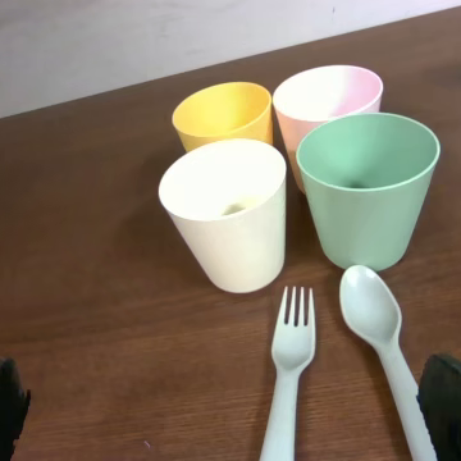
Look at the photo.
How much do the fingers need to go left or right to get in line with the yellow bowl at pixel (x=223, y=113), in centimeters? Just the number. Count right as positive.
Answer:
-0.4
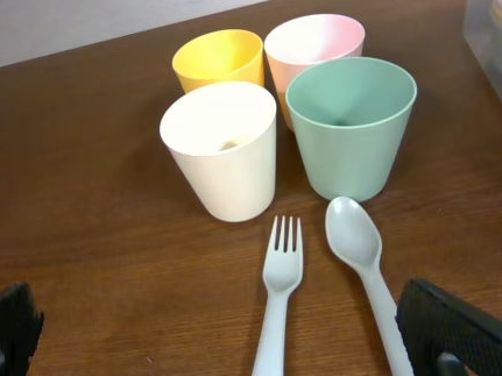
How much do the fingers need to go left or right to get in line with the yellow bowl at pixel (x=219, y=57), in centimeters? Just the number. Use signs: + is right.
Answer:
-0.4
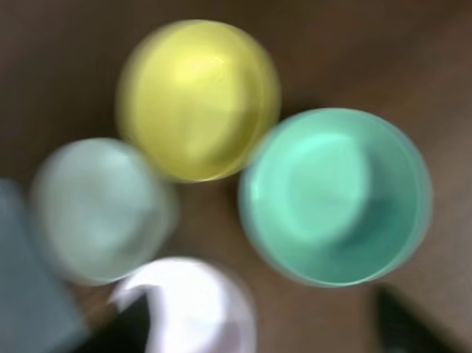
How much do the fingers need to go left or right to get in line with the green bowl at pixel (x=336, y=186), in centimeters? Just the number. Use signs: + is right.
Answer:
6.1
